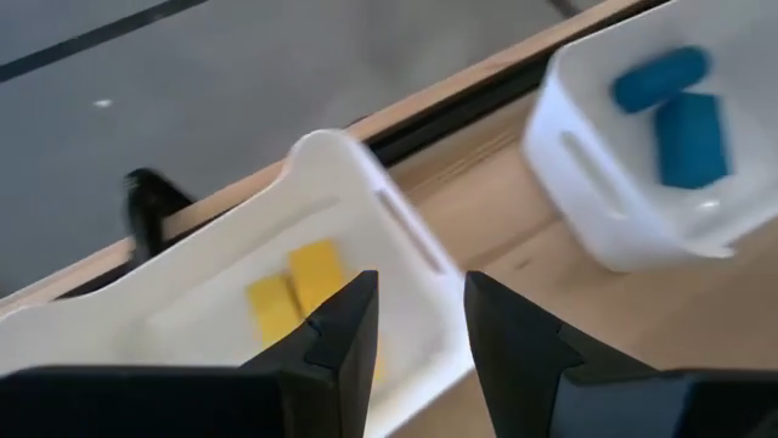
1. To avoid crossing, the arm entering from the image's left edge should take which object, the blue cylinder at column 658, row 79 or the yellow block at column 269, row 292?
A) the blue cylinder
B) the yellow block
B)
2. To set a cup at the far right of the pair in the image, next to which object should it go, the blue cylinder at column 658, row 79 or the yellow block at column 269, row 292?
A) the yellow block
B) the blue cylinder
B)
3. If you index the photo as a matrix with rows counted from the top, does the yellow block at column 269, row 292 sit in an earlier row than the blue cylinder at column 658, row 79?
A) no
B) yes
A)
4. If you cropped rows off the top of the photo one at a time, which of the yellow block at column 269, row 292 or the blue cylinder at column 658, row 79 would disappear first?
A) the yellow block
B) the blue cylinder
B)
